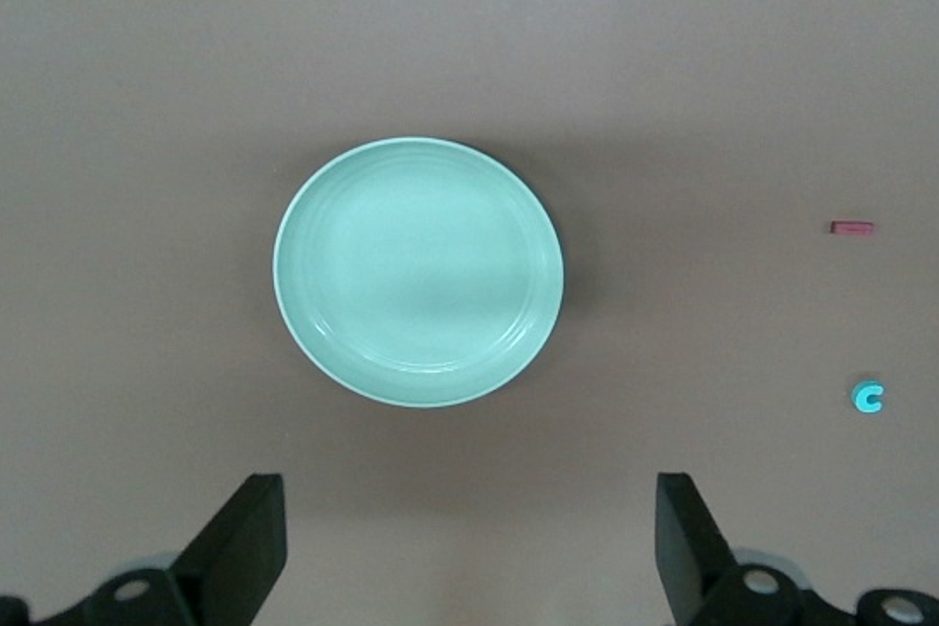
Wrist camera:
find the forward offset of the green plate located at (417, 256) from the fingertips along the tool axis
31.3 cm
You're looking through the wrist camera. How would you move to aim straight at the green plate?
left by 5.8 cm, up by 2.3 cm
